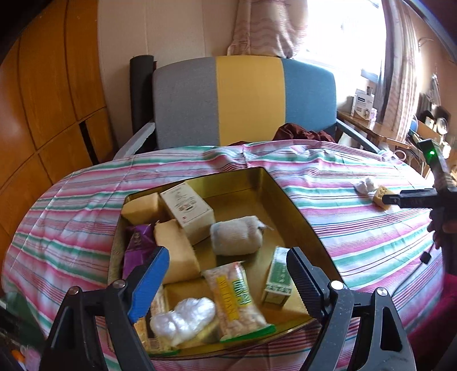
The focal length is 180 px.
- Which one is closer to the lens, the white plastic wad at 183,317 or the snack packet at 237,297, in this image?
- the white plastic wad
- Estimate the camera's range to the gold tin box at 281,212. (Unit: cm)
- 30 cm
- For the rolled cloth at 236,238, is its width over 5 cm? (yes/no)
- yes
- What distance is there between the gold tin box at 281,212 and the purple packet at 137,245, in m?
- 0.24 m
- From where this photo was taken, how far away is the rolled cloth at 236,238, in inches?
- 9 in
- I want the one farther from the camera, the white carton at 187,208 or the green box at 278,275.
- the white carton
